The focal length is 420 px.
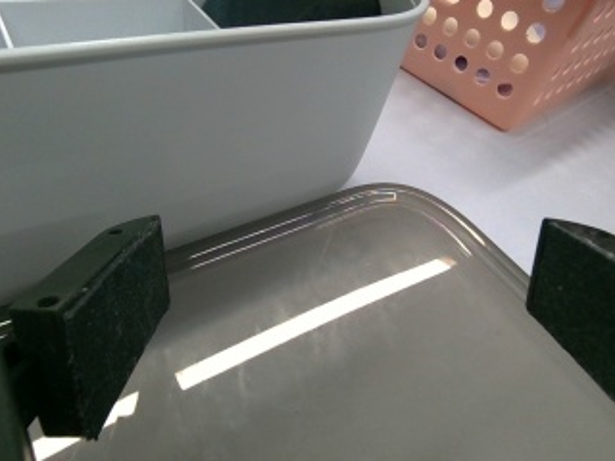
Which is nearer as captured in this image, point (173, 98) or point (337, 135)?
point (173, 98)

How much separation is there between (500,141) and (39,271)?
0.231 meters

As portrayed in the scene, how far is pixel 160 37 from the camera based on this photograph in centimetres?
8.5

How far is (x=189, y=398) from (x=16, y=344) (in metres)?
0.063

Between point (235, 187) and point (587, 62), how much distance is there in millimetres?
238

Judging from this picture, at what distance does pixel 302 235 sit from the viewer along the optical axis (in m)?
0.159

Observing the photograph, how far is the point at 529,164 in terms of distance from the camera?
0.744 feet

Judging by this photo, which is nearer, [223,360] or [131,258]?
[131,258]

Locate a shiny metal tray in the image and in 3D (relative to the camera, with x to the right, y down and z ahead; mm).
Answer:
(331, 383), at (7, 46, 124)

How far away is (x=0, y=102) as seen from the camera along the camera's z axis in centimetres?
7.6

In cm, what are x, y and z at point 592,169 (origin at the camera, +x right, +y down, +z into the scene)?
(16.1, -3.4, 23.4)

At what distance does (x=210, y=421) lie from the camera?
11.2 cm

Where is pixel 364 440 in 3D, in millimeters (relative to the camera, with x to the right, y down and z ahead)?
(16, 58, 115)

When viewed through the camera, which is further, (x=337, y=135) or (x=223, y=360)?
(x=337, y=135)

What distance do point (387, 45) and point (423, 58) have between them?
0.152 meters

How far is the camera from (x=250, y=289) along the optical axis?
0.460 feet

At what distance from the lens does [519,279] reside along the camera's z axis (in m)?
0.162

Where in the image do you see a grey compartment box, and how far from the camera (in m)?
(139, 116), 0.095 m

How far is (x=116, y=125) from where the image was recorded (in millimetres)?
93
